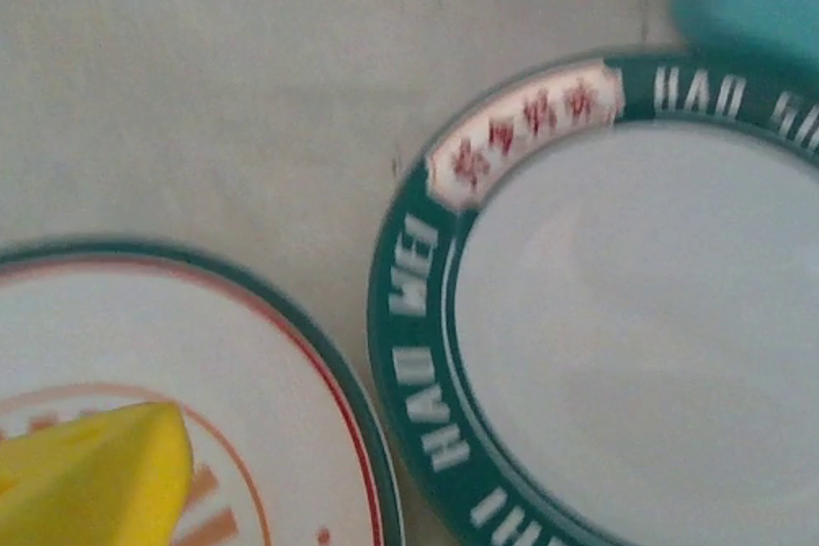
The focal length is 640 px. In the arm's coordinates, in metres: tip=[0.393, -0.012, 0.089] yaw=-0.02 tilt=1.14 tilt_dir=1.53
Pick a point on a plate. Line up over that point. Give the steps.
Plate: at (648, 260)
Spot straight below the gripper: (499, 531)
Gap right in the picture ≈ 0.046 m
Gap up in the picture ≈ 0.075 m
Picture right, in the arm's axes = (cos(yaw), sin(yaw)) = (cos(-0.02), sin(-0.02)) = (1.000, -0.020)
Picture up, in the arm's axes = (-sin(yaw), cos(yaw)) = (0.020, 1.000)
Move = gap right * picture right + gap up * picture up = 0.046 * (1.000, -0.020) + 0.075 * (0.020, 1.000) = (0.048, 0.074) m
New position = tip + move = (0.393, -0.012) + (0.048, 0.074) = (0.441, 0.062) m
Distance to move = sqrt(0.048^2 + 0.074^2) = 0.088 m
Already lined up (within 0.02 m)? 0.088 >= 0.02, so no
